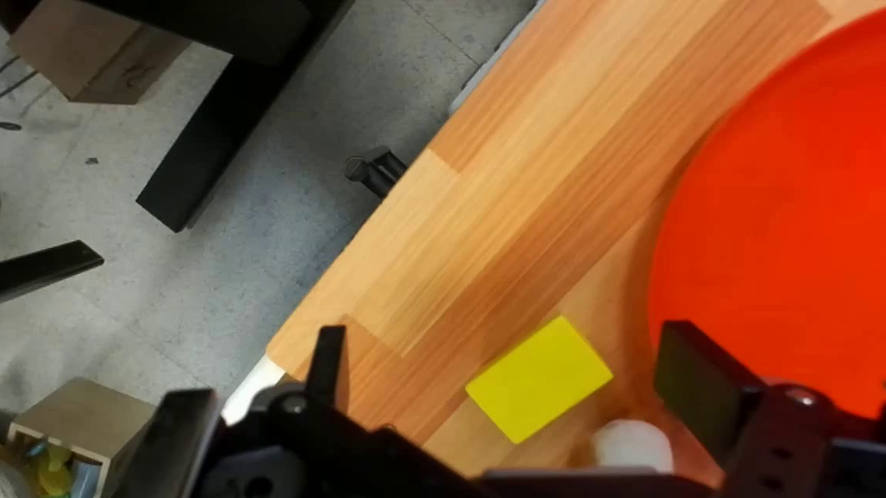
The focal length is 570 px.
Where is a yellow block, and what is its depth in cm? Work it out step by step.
Position in the image: (551, 372)
Endpoints: (489, 416), (588, 345)
Span in the image = √((588 − 489)² + (416 − 345)²) = 122 px
Physical span ≈ 4.1 cm
Distance = focal length × physical span / span in the image = 570 × 4.1 / 122 = 19.2 cm
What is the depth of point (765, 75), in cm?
19.7
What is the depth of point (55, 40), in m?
0.613
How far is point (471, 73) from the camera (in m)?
0.739
